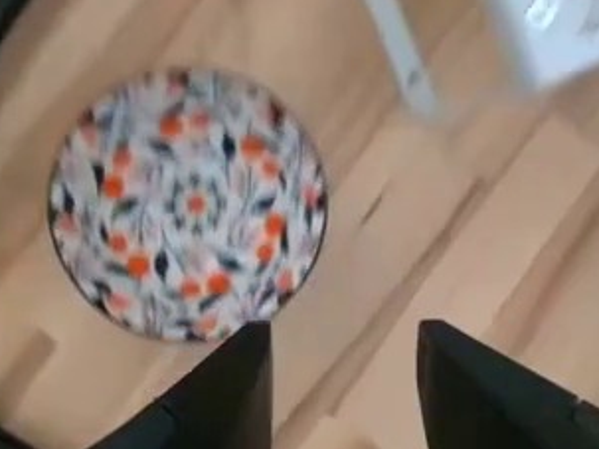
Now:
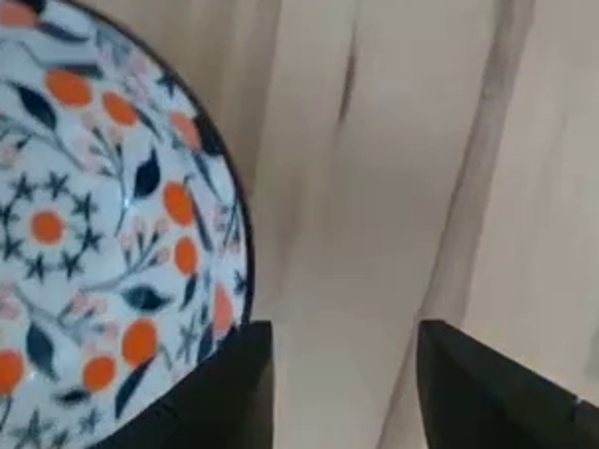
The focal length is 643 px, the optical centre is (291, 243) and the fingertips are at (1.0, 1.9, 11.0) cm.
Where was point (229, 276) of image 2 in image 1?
[297, 267]
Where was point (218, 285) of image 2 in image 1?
[286, 270]
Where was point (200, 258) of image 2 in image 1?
[275, 256]
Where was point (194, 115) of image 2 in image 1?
[320, 193]
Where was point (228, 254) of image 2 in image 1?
[301, 258]
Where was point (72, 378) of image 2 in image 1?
[173, 285]
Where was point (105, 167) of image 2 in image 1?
[242, 189]
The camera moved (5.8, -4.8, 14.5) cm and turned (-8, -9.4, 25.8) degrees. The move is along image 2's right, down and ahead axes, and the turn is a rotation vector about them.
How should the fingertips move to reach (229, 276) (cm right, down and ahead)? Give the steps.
Match in image 1: (297, 267)
Lens distortion: small
Without the rotation = (297, 267) rotated by (8, 9.4, -25.8) degrees = (390, 151)
Shift in x = 390 − 229 = 161 px
Pixels from centre = 390 − 291 = 99 px
Depth = (focal length × move right − pixels from centre × move ahead) ÷ shift = (643 × 5.8 − 99 × 14.5) ÷ 161 = (3729.4 − 1435.5) ÷ 161 = 2293.9 ÷ 161 = 14.2 cm
Right of the camera = (x − centre x) × depth ÷ focal length = (229 − 291) × 14.2 ÷ 643 = -1.4 cm
Down from the camera = (y − centre y) × depth ÷ focal length = (276 − 243) × 14.2 ÷ 643 = 0.7 cm
From the fingertips = (right, down, depth) − fingertips = (-1.4, 0.7, 14.2) − (1.0, 1.9, 11.0) = (-2.4, -1.2, 3.2) cm
Between the fingers? no
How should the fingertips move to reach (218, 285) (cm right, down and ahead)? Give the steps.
Match in image 1: (286, 270)
Lens distortion: small
Without the rotation = (286, 270) rotated by (8, 9.4, -25.8) degrees = (381, 158)
Shift in x = 381 − 218 = 163 px
Pixels from centre = 381 − 291 = 90 px
Depth = (focal length × move right − pixels from centre × move ahead) ÷ shift = (643 × 5.8 − 90 × 14.5) ÷ 163 = (3729.4 − 1305) ÷ 163 = 2424.4 ÷ 163 = 14.9 cm
Right of the camera = (x − centre x) × depth ÷ focal length = (218 − 291) × 14.9 ÷ 643 = -1.7 cm
Down from the camera = (y − centre y) × depth ÷ focal length = (285 − 243) × 14.9 ÷ 643 = 1.0 cm
From the fingertips = (right, down, depth) − fingertips = (-1.7, 1.0, 14.9) − (1.0, 1.9, 11.0) = (-2.7, -0.9, 3.9) cm
Between the fingers? no
